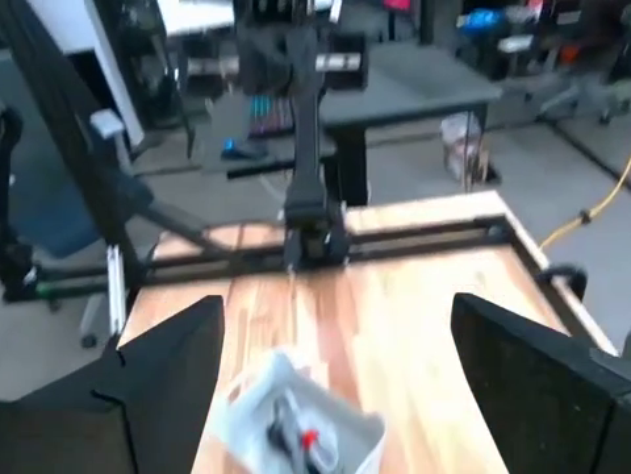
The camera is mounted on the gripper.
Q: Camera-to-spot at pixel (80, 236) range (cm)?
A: roughly 164.1 centimetres
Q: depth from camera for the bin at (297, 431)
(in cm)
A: roughly 54.5 centimetres
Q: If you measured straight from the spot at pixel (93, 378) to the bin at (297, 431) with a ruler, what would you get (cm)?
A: roughly 53.6 centimetres
